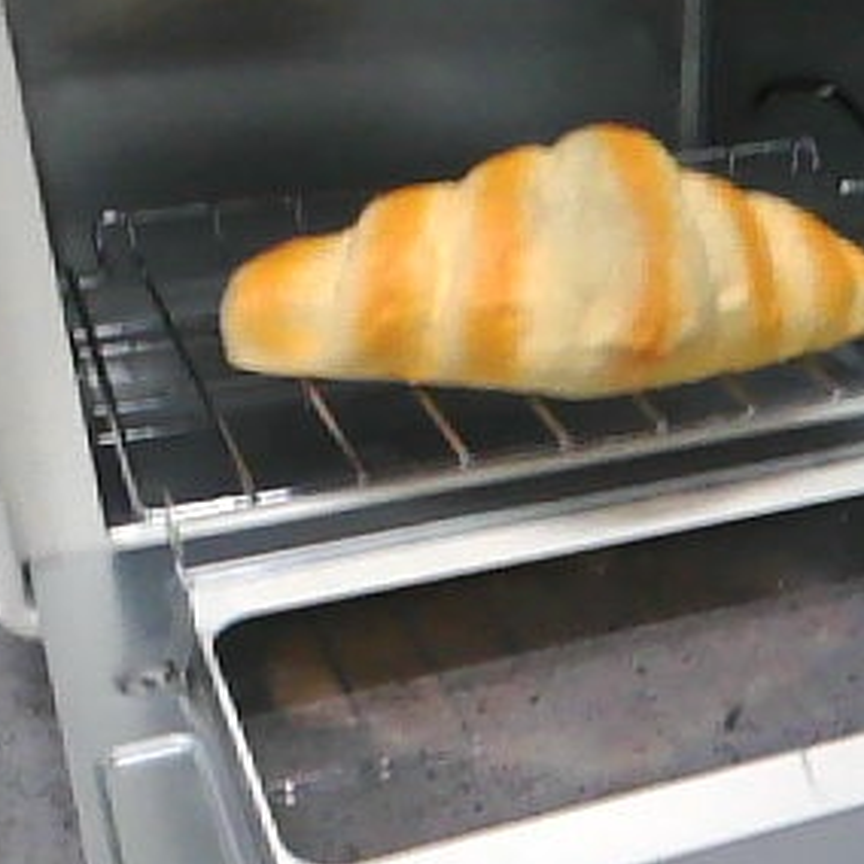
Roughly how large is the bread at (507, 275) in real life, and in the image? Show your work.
True size ~ 13.8 cm
Edge pixels: (224, 323), (821, 223)
Size in the image = sqrt((821 - 224)**2 + (323 - 223)**2) = 605 px
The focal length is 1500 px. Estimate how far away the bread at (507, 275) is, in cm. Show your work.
Depth = focal length * true size / size in the image = 1500 * 13.8 / 605 = 34.2 cm
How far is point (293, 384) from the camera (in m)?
0.364
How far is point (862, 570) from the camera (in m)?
0.418
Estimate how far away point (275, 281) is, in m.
0.329
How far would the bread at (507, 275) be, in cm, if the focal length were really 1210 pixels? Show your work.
Depth = focal length * true size / size in the image = 1210 * 13.8 / 605 = 27.6 cm
